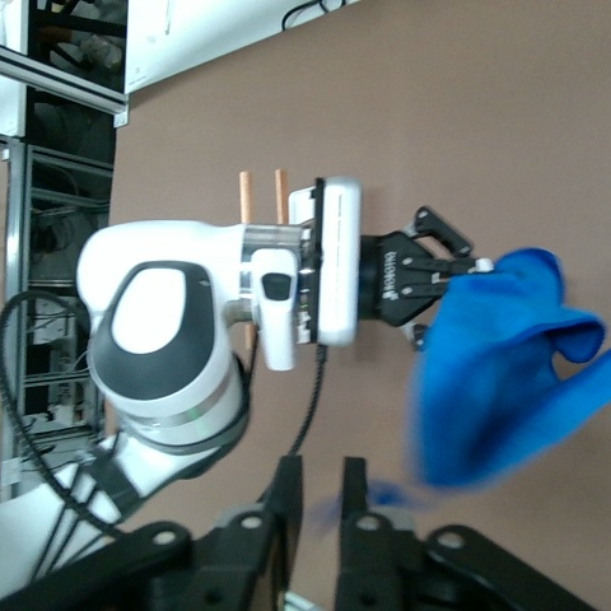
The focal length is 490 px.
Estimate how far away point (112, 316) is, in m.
0.350
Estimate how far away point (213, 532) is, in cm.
11.7
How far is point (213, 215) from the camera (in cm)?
94.1
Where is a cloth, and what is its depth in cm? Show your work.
Position in the image: (493, 404)
Endpoints: (441, 303), (570, 432)
Span in pixels = √((570 − 441)² + (432 − 303)²) = 182 px
True span ≈ 11.1 cm
Depth = focal length × true span ÷ span in pixels = 490 × 11.1 ÷ 182 = 29.9 cm
